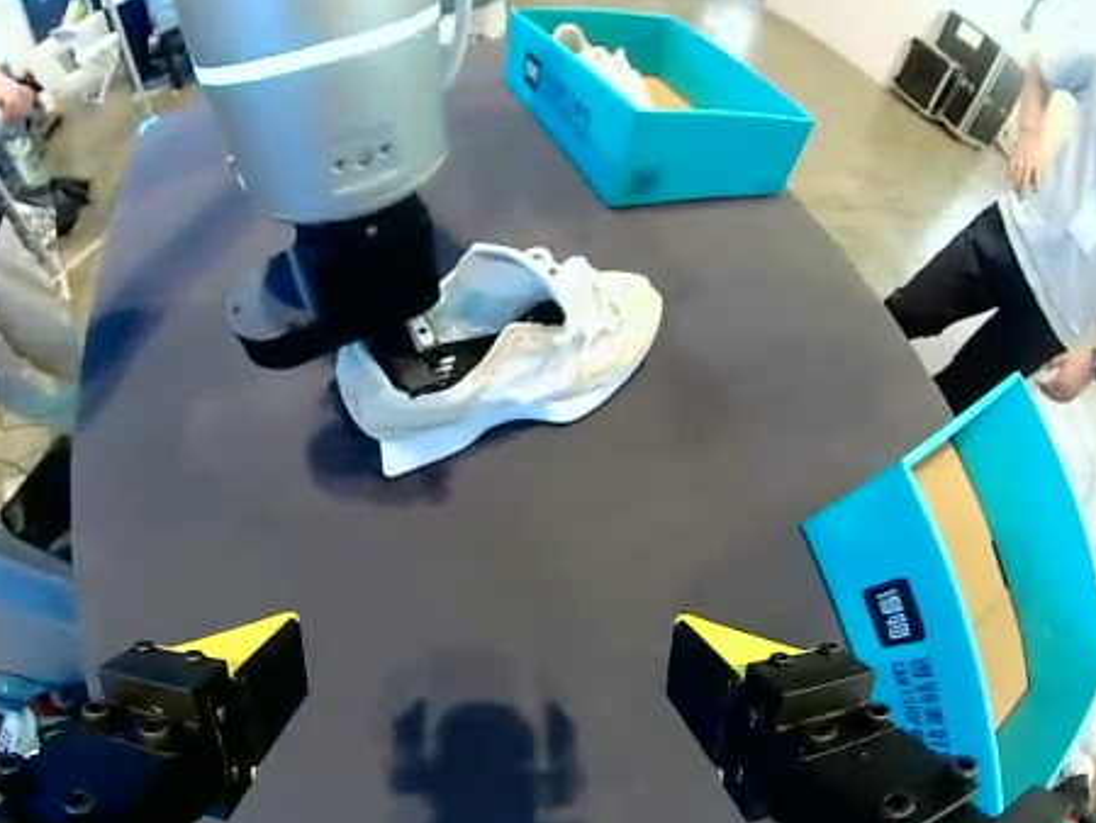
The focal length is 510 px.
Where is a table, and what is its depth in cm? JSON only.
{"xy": [700, 500], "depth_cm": 40.3}
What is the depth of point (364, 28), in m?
0.12
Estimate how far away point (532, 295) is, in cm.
37.1
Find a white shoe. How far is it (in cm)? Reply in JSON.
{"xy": [529, 339], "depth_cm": 34.1}
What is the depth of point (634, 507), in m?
0.40
